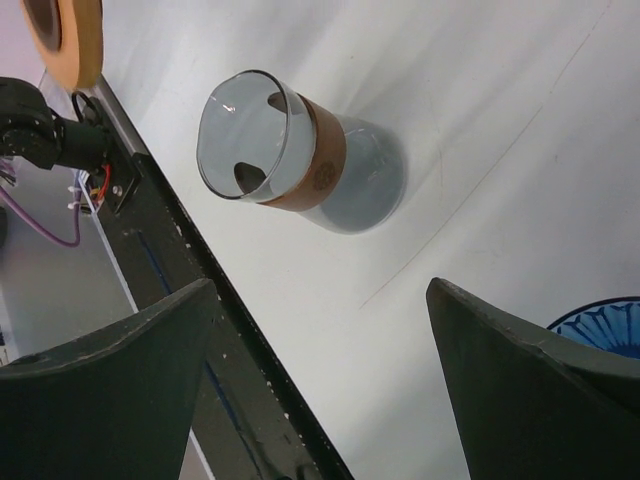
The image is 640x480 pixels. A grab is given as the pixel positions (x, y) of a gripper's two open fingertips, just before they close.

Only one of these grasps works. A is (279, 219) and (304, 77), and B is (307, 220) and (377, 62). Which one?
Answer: A

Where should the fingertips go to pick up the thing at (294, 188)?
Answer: [[247, 216], [300, 75]]

